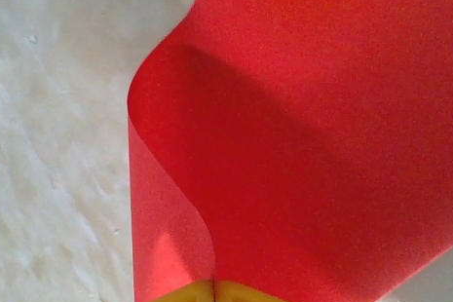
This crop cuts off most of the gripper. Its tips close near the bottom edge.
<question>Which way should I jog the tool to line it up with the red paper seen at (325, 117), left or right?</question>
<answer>Right</answer>
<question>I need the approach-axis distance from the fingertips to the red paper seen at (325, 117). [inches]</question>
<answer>Approximately 1.1 inches</answer>
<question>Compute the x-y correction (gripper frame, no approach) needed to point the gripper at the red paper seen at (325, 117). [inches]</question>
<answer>1.2 inches right; 1.5 inches up</answer>
